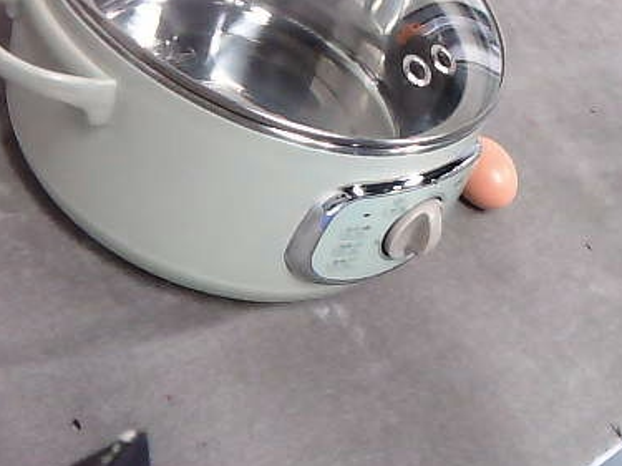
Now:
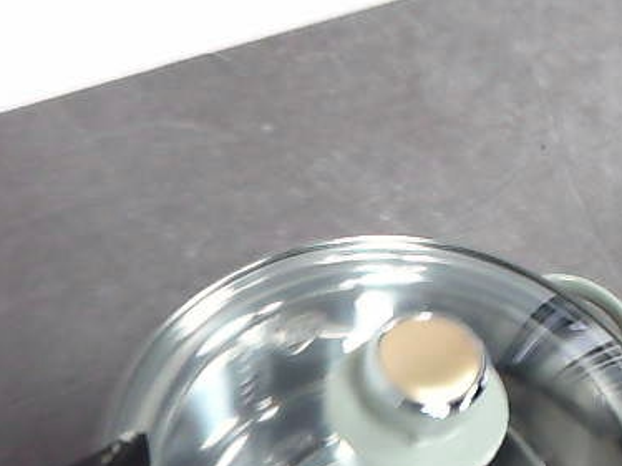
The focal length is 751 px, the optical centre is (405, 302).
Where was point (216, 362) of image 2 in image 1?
out of view
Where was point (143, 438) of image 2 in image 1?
on the gripper
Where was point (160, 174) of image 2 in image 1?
out of view
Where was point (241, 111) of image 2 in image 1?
out of view
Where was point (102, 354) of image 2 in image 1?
out of view
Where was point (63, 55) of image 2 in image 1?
out of view
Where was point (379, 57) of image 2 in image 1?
out of view
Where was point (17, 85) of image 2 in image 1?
out of view
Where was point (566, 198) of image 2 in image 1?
out of view
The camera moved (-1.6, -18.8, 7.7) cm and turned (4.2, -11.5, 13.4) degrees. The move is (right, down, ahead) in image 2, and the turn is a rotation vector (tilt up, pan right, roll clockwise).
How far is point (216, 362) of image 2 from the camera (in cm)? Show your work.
Match in image 1: out of view, so can't triangulate
Depth by eye ≈ 34.2 cm
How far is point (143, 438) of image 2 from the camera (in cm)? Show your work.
Match in image 1: it moves with the camera, so can't triangulate
Depth by eye ≈ 14.1 cm
